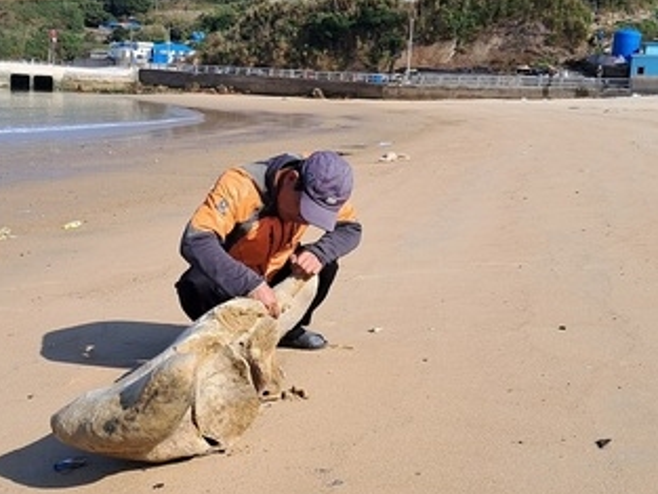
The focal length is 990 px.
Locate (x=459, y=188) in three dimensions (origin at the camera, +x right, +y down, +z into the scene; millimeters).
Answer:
(1354, -616, 10558)

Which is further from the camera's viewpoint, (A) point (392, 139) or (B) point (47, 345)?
(A) point (392, 139)

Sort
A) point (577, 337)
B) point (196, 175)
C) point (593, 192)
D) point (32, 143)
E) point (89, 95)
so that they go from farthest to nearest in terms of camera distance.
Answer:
point (89, 95) → point (32, 143) → point (196, 175) → point (593, 192) → point (577, 337)

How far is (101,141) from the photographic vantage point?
73.3 feet

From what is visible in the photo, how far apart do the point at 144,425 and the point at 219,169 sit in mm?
12832

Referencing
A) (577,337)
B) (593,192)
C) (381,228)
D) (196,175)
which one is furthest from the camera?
(196,175)

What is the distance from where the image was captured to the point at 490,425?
349 cm

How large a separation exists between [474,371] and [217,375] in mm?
1312

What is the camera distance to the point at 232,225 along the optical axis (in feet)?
12.8

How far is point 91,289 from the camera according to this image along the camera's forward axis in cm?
614

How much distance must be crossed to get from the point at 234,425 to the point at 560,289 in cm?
276

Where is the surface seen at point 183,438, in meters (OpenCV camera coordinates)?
(-0.46, 0.61, 3.11)

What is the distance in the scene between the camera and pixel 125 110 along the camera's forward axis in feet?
141

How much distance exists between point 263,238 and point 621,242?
3.57 metres

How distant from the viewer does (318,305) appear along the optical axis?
4.84 meters

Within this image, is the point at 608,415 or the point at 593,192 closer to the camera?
the point at 608,415

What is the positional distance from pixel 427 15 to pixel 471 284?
65.0m

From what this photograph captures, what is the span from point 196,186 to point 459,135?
31.0 feet

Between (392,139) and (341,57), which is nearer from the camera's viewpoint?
(392,139)

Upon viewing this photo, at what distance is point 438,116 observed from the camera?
110 feet

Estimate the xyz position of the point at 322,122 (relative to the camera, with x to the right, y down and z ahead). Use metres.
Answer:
(-0.22, -4.00, 32.12)

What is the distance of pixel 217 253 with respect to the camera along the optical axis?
3756 mm

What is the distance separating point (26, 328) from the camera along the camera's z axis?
5083 mm
